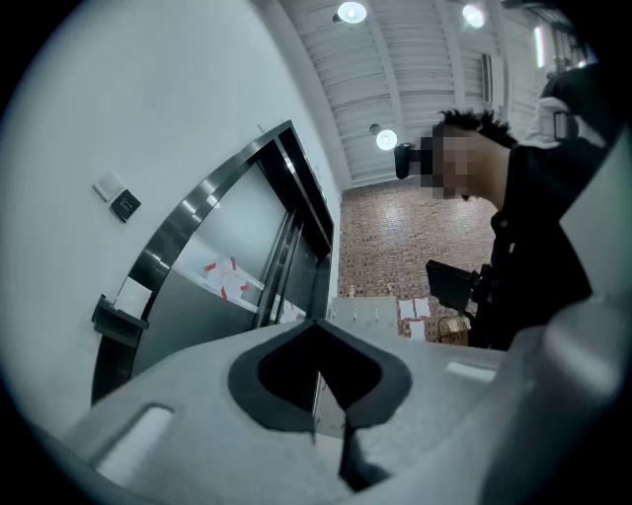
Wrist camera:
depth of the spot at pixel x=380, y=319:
1.8 m
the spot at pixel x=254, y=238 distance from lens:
1.2 m
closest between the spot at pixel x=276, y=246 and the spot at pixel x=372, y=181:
The spot at pixel x=276, y=246
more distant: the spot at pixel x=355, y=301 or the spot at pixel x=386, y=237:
The spot at pixel x=386, y=237
